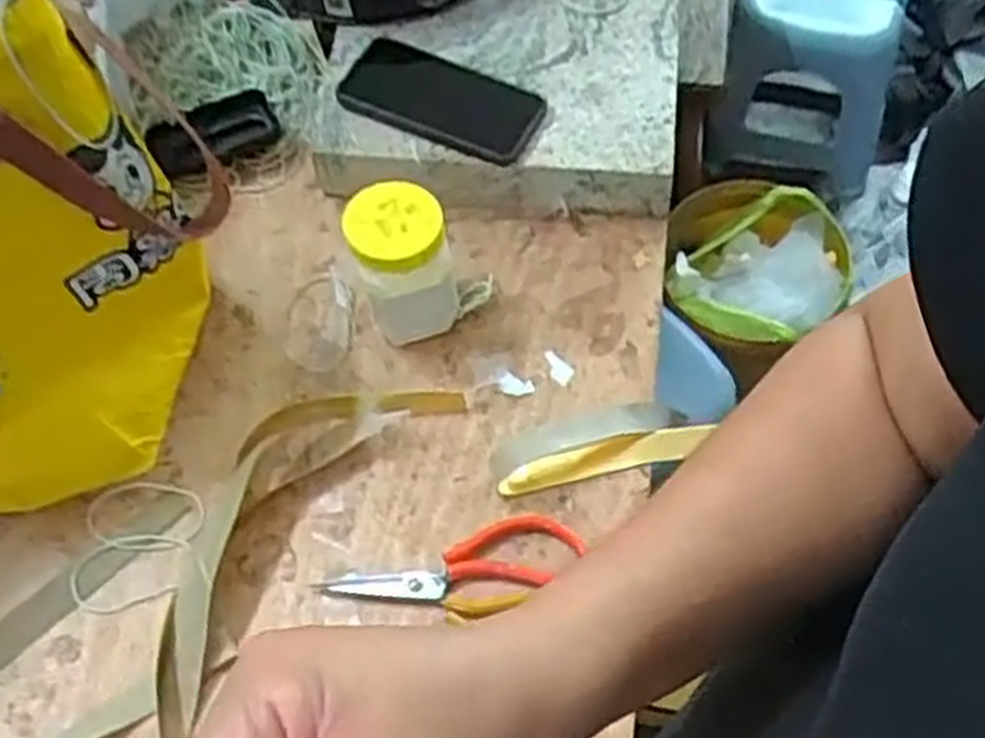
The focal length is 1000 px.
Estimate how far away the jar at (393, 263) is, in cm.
76.5
